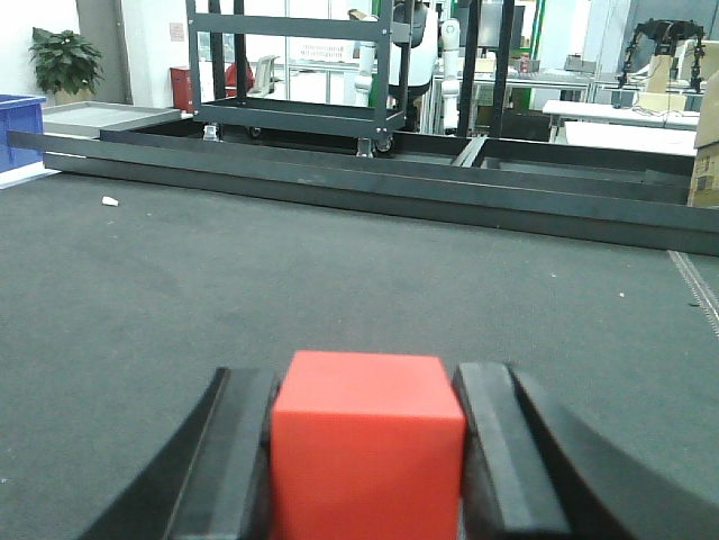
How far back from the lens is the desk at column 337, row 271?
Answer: around 808 mm
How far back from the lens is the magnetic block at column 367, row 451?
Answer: around 96 mm
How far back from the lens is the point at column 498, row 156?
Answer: around 1792 mm
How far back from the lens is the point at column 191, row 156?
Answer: around 1130 mm
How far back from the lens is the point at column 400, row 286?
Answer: around 767 mm
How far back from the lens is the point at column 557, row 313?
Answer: around 706 mm
